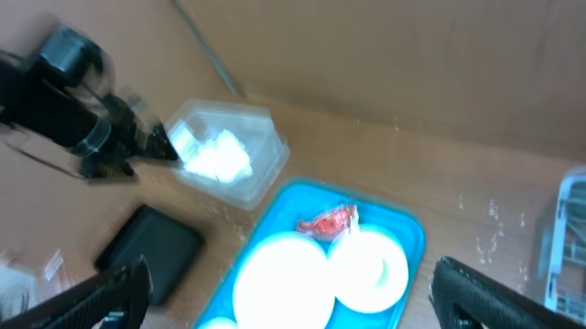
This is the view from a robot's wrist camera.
Aligning the TCP with the red foil wrapper located at (339, 218) requires a shift to the right.
